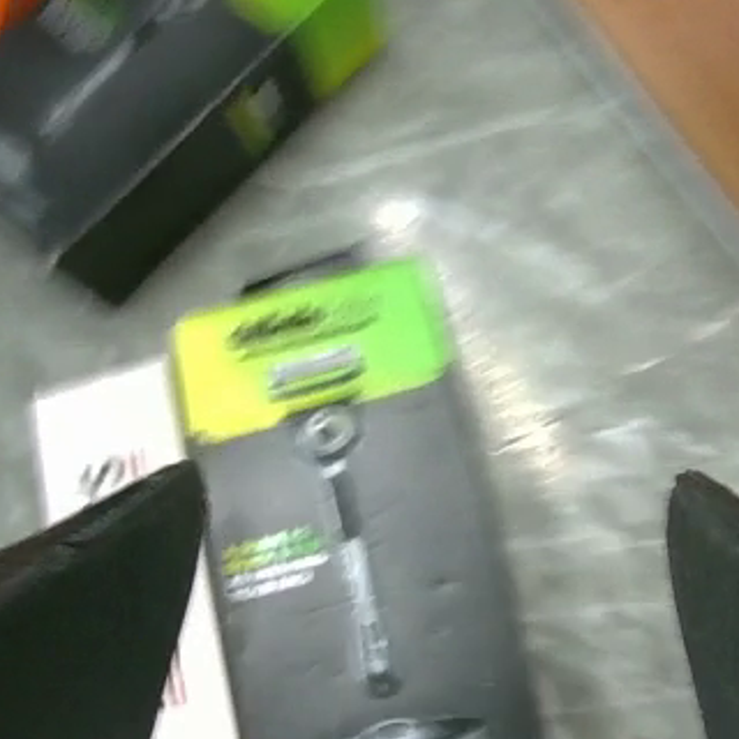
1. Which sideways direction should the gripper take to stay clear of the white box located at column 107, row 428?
right
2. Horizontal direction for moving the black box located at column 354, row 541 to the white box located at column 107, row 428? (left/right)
left
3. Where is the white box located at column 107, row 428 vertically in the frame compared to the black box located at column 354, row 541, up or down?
up
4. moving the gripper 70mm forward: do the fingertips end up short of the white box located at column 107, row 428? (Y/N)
Y
